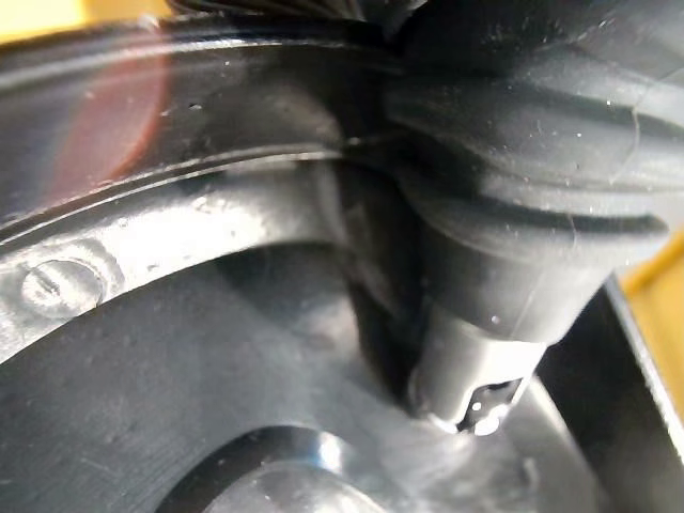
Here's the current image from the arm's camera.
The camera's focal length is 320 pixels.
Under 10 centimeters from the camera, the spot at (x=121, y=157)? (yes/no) yes
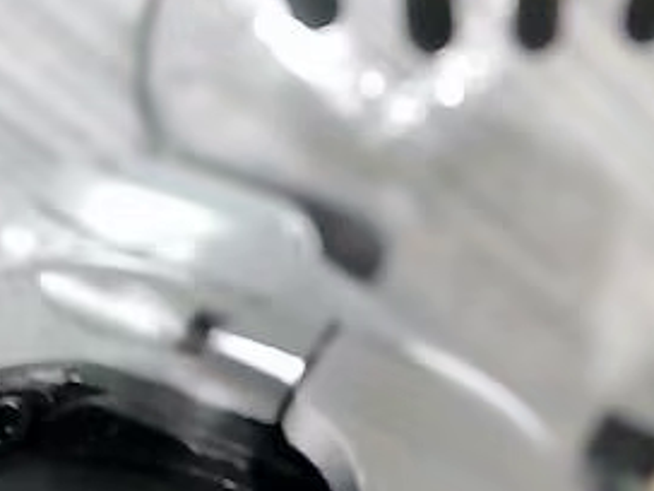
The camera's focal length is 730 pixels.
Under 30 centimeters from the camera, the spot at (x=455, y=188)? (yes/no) no
